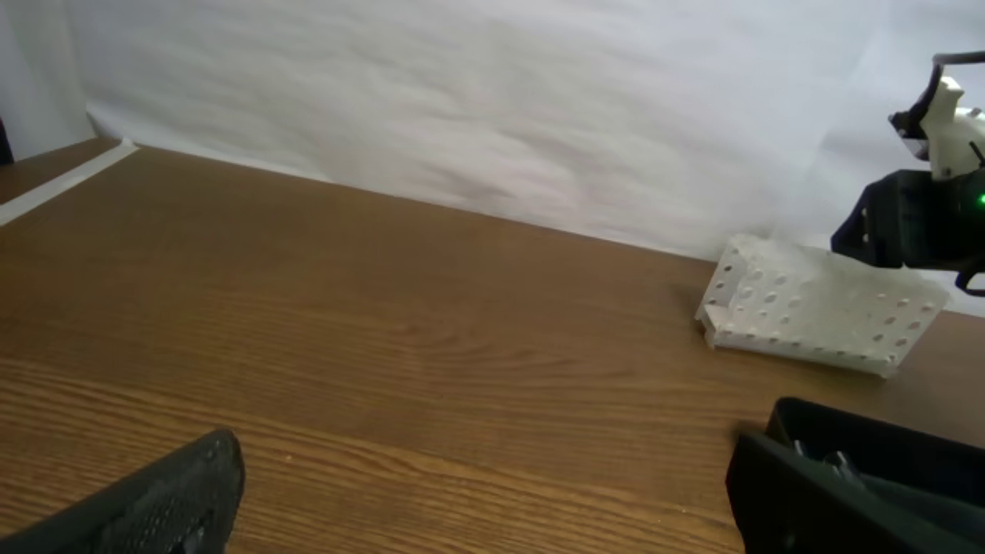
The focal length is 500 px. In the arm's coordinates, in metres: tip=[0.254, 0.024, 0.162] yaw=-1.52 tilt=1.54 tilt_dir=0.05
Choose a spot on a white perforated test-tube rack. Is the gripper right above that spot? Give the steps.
White perforated test-tube rack: at (798, 302)
Spot straight below the gripper: below the picture
Error right in the picture ≈ 0.281 m
Error up in the picture ≈ 0.325 m
Picture right, in the arm's axes = (cos(yaw), sin(yaw)) = (cos(-1.52), sin(-1.52)) = (0.051, -0.999)
Picture up, in the arm's axes = (-sin(yaw), cos(yaw)) = (0.999, 0.051)
Move = error right × picture right + error up × picture up = 0.281 × (0.051, -0.999) + 0.325 × (0.999, 0.051) = (0.339, -0.264) m
New position = tip + move = (0.254, 0.024) + (0.339, -0.264) = (0.593, -0.240) m
Length of the move = √(0.339² + (-0.264)²) = 0.430 m
Lined up (within 0.02 m)? 0.430 ≥ 0.02, so no
